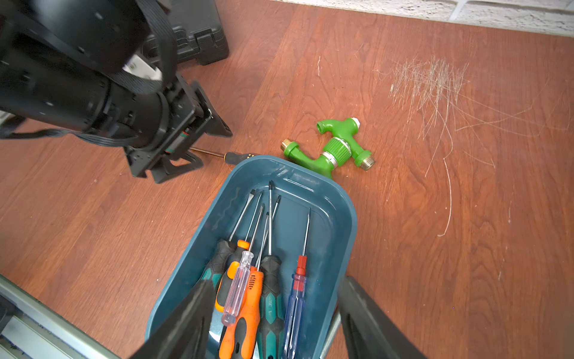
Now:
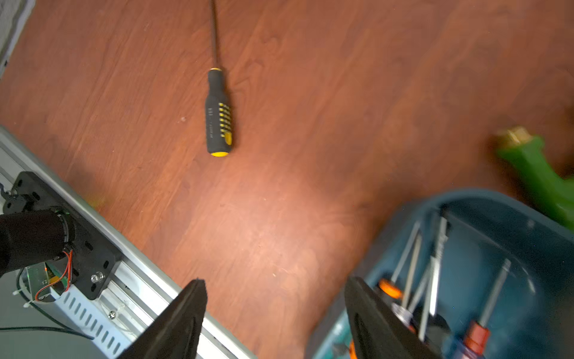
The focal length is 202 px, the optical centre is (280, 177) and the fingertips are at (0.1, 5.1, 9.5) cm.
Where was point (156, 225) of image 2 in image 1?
[57, 269]
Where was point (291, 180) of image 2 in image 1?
[171, 202]
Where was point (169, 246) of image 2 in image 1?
[66, 285]
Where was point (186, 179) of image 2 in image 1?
[91, 223]
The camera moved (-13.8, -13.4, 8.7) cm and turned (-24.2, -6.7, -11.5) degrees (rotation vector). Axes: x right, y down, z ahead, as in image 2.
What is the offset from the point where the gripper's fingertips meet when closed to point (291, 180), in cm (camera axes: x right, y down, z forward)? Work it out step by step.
Same point in image 1: (171, 202)
Lens distortion: small
Without the rotation = (171, 202) rotated by (24.2, 6.7, 11.5) degrees = (200, 96)
Disparity in x = 200 - 291 = -91 px
Pixels from centre = 200 - 280 = -80 px
Depth = (focal length * move right - pixels from centre * move ahead) / disparity = (202 * (-13.8) - (-80) * 8.7) / (-91) = (-2787.6 - (-696)) / (-91) = -2091.6 / (-91) = 23.0 cm
Right of the camera = (x - centre x) * depth / focal length = (291 - 280) * 23.0 / 202 = 1.3 cm
Down from the camera = (y - centre y) * depth / focal length = (180 - 177) * 23.0 / 202 = 0.3 cm
From the fingertips = (right, down, depth) - fingertips = (1.3, 0.3, 23.0) - (0.1, 5.1, 9.5) = (1.2, -4.8, 13.5) cm
If I closed now, would that point be between the fingertips? no
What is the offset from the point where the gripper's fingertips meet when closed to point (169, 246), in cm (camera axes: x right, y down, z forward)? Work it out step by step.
Same point in image 1: (66, 285)
Lens distortion: small
Without the rotation = (66, 285) rotated by (24.2, 6.7, 11.5) degrees = (118, 152)
Disparity in y = 152 - 246 = -94 px
Pixels from centre = 152 - 177 = -25 px
Depth = (focal length * move down - pixels from centre * move ahead) / disparity = (202 * (-13.4) - (-25) * 8.7) / (-94) = (-2706.8 - (-217.5)) / (-94) = -2489.3 / (-94) = 26.5 cm
Right of the camera ≈ -14.6 cm
Down from the camera ≈ 8.5 cm
From the fingertips = (right, down, depth) - fingertips = (-14.6, 8.5, 26.5) - (0.1, 5.1, 9.5) = (-14.7, 3.4, 17.0) cm
If I closed now, would that point be between the fingertips? no
